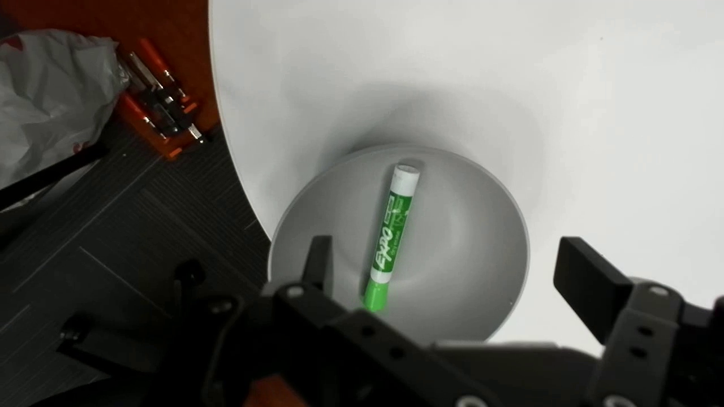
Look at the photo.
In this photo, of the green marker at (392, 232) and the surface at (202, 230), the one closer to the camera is the green marker at (392, 232).
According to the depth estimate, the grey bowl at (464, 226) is 31.6 centimeters from the camera.
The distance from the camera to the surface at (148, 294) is 118.8 centimeters.
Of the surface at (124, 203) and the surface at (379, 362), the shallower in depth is the surface at (379, 362).
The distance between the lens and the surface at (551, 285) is 36.3 centimeters.
